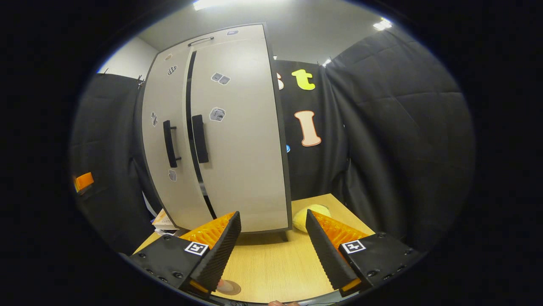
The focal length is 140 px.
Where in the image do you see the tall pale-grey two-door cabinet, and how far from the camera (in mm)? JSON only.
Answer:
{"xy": [216, 127], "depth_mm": 327}

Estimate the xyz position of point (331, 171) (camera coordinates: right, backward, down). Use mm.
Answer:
(492, -1034, 145)

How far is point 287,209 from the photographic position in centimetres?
43.5

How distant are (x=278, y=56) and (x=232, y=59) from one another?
109.1 centimetres

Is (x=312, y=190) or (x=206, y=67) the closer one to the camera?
(x=206, y=67)

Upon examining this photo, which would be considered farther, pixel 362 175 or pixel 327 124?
pixel 327 124

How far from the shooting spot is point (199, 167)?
34.1 cm

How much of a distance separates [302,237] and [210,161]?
0.570m

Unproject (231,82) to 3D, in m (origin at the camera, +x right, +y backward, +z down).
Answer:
(-0.113, -0.310, -0.232)

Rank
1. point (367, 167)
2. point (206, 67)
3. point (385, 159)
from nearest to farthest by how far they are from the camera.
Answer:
point (206, 67) < point (385, 159) < point (367, 167)

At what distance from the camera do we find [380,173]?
683 millimetres

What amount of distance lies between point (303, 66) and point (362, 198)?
144.0 cm

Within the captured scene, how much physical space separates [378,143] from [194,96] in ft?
3.258

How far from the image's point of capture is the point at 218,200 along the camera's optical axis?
1.219 feet

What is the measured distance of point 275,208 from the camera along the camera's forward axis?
42.3cm

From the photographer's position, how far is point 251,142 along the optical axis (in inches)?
14.12

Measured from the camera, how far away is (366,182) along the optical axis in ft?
2.705

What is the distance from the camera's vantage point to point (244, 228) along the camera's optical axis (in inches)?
16.49
